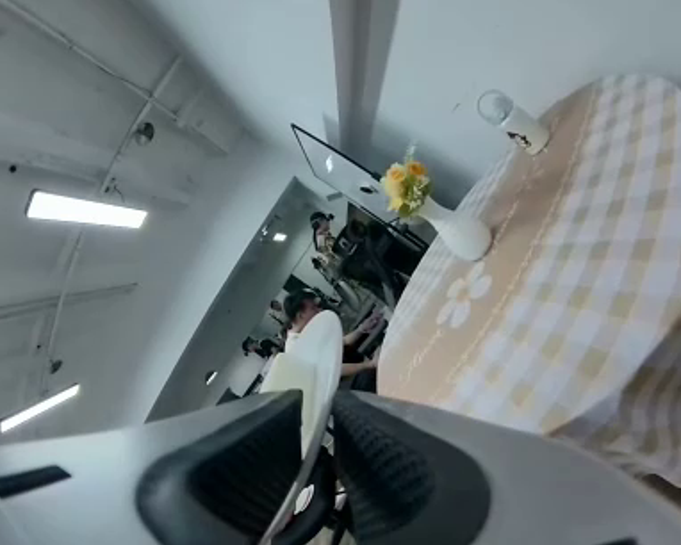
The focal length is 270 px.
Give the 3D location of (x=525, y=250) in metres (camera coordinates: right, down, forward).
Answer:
(0.381, -0.043, 0.501)

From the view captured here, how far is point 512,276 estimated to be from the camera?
49.5cm

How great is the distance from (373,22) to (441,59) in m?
0.273

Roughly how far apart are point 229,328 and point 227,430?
5060mm

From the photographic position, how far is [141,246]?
3331 mm

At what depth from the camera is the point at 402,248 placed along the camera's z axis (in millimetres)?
2215

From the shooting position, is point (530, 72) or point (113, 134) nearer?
point (530, 72)

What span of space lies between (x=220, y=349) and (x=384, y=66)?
4.957 metres

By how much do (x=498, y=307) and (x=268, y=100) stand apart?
2.034m

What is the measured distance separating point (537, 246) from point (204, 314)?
424.3 cm

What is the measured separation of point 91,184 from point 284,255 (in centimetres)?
315.0

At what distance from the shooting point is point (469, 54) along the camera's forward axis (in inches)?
25.53

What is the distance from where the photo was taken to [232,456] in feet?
0.204

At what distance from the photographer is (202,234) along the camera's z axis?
3.715 meters

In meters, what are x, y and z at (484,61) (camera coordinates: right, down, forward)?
(0.448, -0.633, 0.640)

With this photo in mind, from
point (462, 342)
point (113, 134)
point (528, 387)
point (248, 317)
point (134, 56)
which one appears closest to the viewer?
point (528, 387)

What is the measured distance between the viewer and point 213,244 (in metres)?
3.751

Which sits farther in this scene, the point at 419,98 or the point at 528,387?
the point at 419,98

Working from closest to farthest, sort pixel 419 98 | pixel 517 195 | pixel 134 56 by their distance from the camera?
pixel 517 195
pixel 419 98
pixel 134 56

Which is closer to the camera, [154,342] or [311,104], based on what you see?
[311,104]

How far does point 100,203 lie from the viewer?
1773 millimetres

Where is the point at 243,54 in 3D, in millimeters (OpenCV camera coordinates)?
(-527, -1234, 1194)

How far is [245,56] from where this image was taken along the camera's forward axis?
1210 mm
